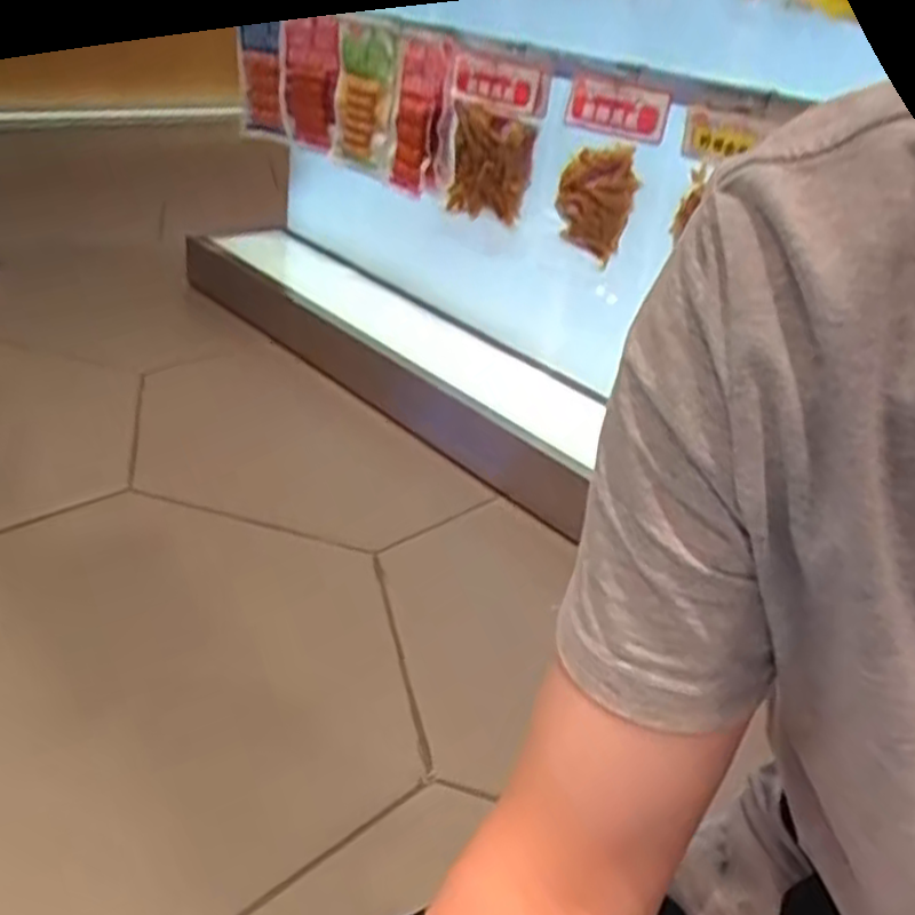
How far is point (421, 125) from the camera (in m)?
1.284
